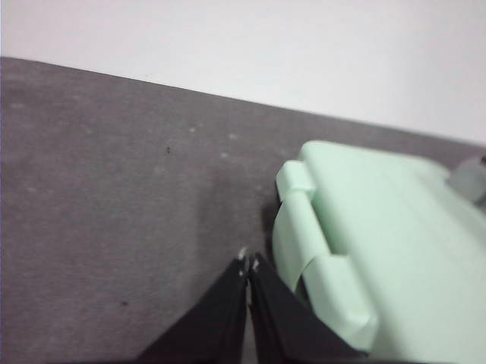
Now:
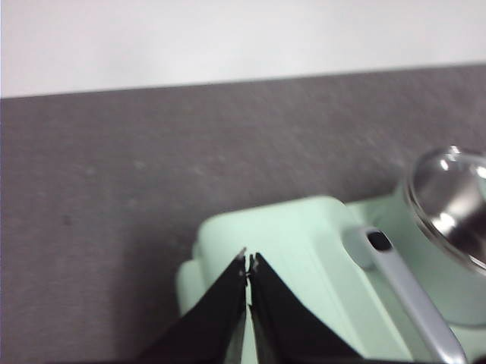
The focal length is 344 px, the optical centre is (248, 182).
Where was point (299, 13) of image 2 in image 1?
[390, 65]
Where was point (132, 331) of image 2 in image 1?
[213, 231]
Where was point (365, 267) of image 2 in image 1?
[477, 200]
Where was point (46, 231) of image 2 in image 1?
[148, 151]
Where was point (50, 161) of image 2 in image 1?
[159, 116]
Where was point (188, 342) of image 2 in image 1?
on the gripper
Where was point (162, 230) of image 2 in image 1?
[249, 178]
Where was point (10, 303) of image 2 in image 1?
[106, 182]
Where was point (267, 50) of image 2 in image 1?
[355, 92]
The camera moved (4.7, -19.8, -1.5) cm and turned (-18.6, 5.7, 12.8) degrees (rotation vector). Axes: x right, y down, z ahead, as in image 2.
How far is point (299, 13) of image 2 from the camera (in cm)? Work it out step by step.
Same point in image 1: (390, 65)
Lens distortion: small
Without the rotation = (390, 65) rotated by (18.6, -5.7, -12.8) degrees = (328, -105)
Shift in y = -105 - 13 = -118 px
Pixels from centre = -105 - 182 = -287 px
Depth = (focal length * move down - pixels from centre * move ahead) / shift = (344 * (-19.8) - (-287) * (-1.5)) / (-118) = (-6811.2 - 430.5) / (-118) = -7241.7 / (-118) = 61.4 cm
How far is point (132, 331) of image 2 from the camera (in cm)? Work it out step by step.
Same point in image 1: (213, 231)
Lens distortion: small
Without the rotation = (213, 231) rotated by (18.6, -5.7, -12.8) degrees = (177, 130)
Shift in y = 130 - 331 = -201 px
Pixels from centre = 130 - 182 = -52 px
Depth = (focal length * move down - pixels from centre * move ahead) / shift = (344 * (-19.8) - (-52) * (-1.5)) / (-201) = (-6811.2 - 78) / (-201) = -6889.2 / (-201) = 34.3 cm
